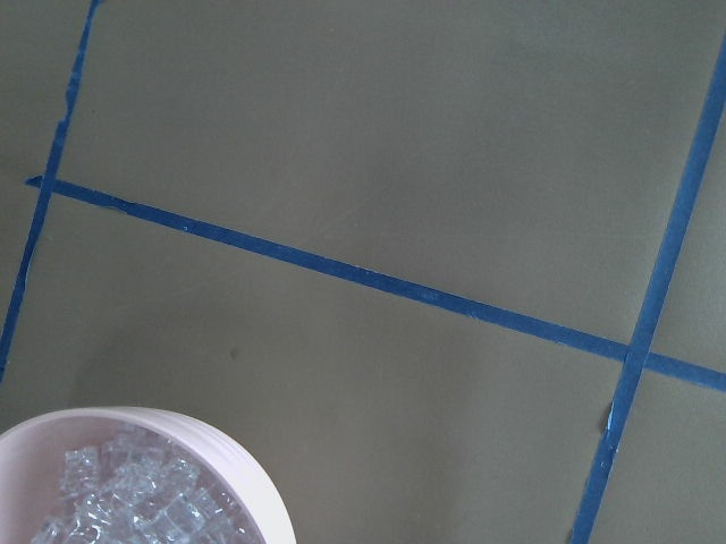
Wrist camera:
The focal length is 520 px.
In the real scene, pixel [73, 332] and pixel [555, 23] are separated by 37.3 cm, point to point.
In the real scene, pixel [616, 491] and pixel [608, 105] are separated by 22.0 cm, point to point.
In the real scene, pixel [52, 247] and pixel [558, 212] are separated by 34.1 cm, point to point.
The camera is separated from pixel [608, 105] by 30.1 cm.
